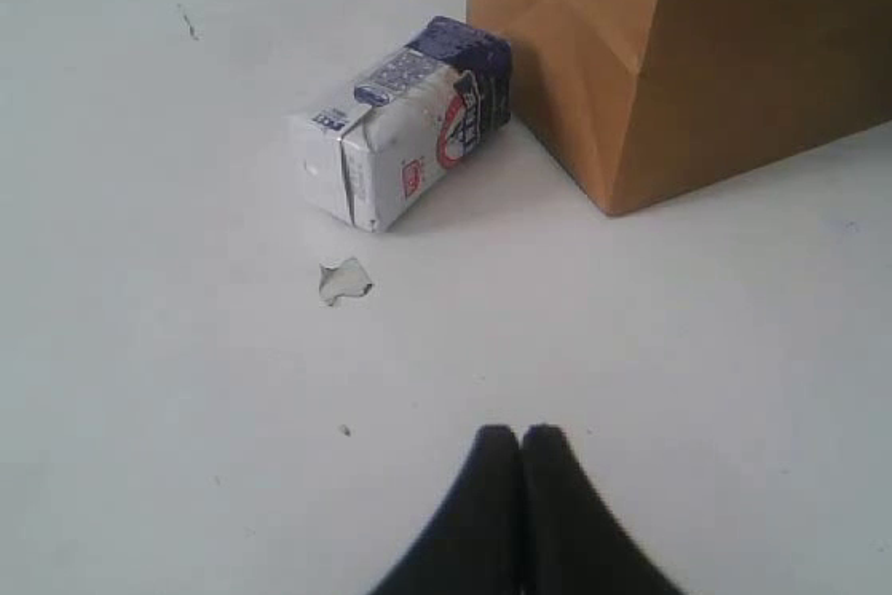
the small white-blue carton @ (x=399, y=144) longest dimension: 0.11 metres
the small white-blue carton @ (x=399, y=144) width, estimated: 0.05 metres
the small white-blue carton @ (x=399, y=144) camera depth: 0.31 metres
